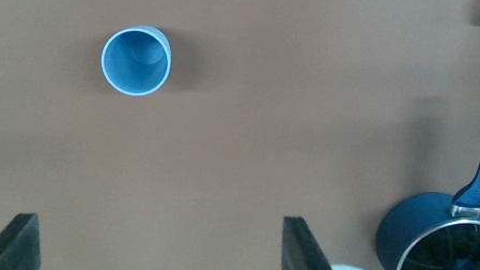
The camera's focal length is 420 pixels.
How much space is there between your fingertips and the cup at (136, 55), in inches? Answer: 16.9
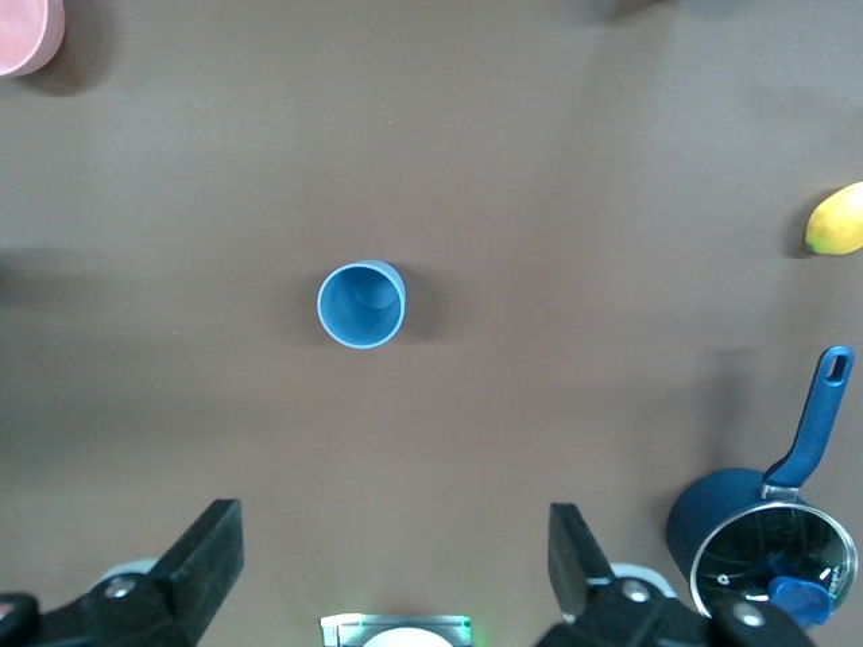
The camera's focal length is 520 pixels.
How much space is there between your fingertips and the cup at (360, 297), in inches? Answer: 16.9
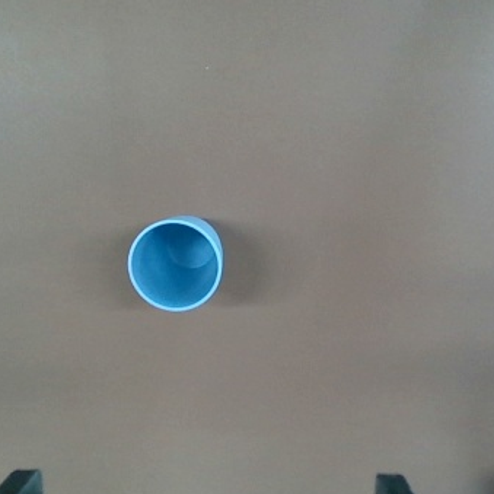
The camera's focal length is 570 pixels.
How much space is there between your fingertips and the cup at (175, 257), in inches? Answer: 16.9
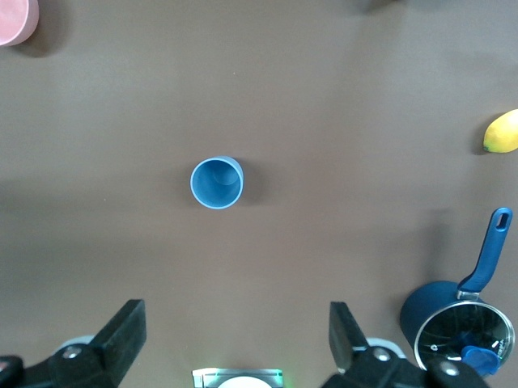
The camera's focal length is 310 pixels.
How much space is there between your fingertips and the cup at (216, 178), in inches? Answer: 16.9
